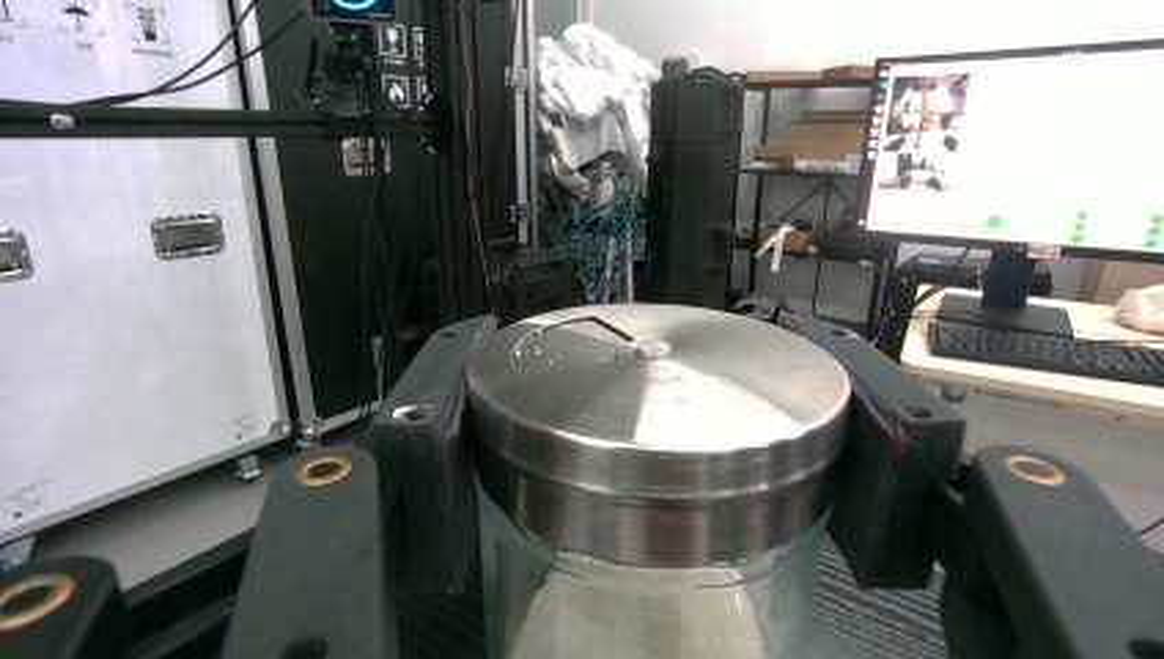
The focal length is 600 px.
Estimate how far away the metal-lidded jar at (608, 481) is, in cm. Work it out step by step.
Real size ≈ 4.4 cm
Opposite edges: (479, 481), (827, 481)
Size in pixels = 827 − 479 = 348 px
Depth = focal length × real size ÷ size in pixels = 600 × 4.4 ÷ 348 = 7.6 cm
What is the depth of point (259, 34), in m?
1.518
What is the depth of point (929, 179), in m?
1.175
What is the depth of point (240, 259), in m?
1.604
